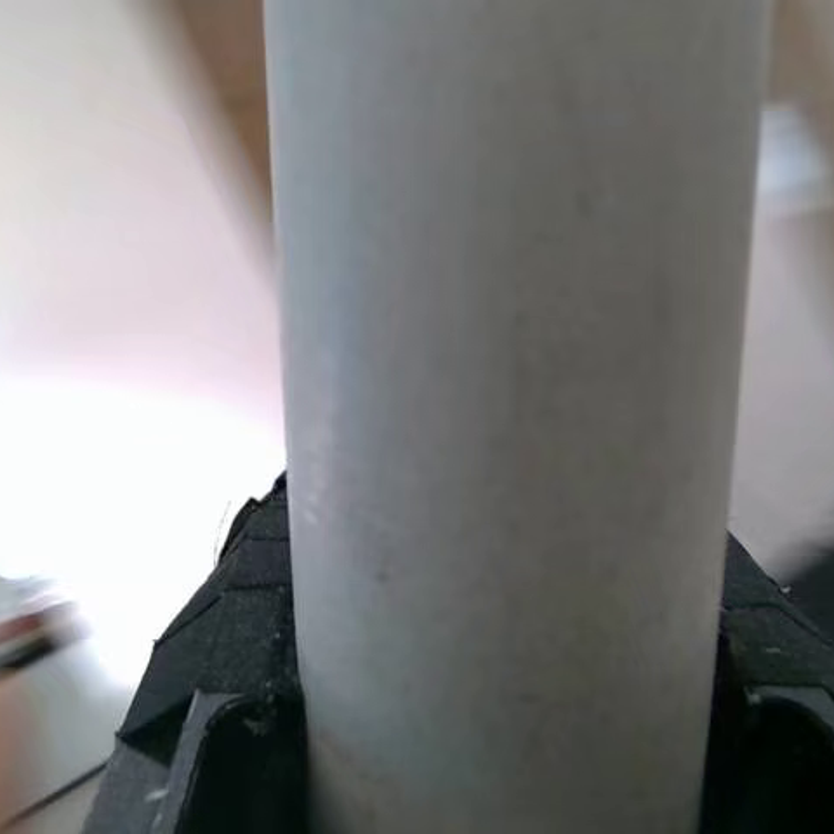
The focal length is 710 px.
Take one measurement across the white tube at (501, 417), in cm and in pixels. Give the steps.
True size ≈ 3.6 cm
Edges: (287, 417), (732, 417)
Size in the image = 732 - 287 = 445 px
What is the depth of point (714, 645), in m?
0.06
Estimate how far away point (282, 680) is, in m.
0.06
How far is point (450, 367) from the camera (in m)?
0.05
